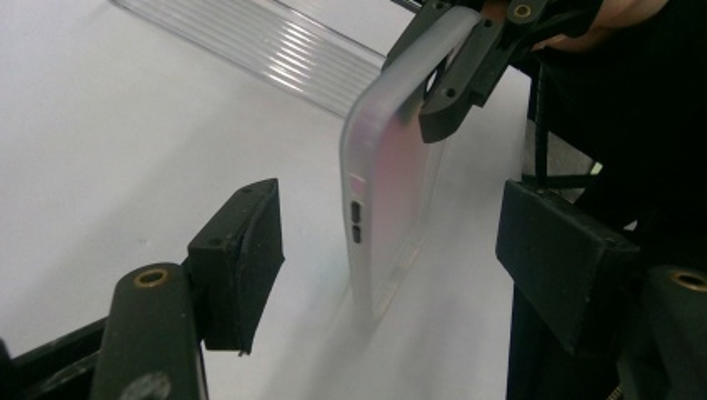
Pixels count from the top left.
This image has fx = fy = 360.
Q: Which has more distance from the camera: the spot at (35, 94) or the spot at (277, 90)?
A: The spot at (277, 90)
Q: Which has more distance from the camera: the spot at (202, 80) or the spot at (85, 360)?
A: The spot at (202, 80)
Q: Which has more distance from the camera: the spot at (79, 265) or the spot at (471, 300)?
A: The spot at (471, 300)
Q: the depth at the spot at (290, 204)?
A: 25.6 cm
